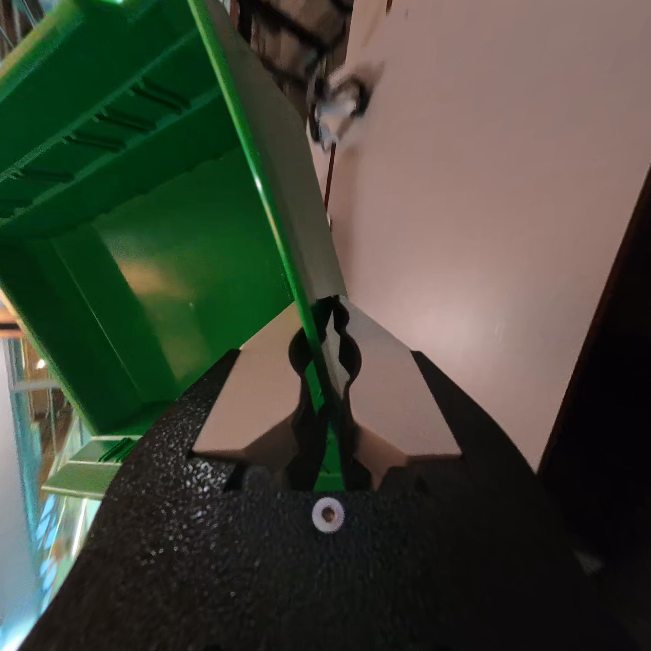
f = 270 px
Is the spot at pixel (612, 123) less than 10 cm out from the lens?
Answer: No
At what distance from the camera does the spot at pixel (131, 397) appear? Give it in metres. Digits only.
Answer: 0.260
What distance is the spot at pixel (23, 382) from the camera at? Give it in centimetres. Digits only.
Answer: 314.5
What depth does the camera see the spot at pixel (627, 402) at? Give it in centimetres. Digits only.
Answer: 29.8
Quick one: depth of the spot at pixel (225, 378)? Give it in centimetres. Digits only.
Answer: 8.4
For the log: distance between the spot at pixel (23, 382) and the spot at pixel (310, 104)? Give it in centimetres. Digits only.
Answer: 443.0
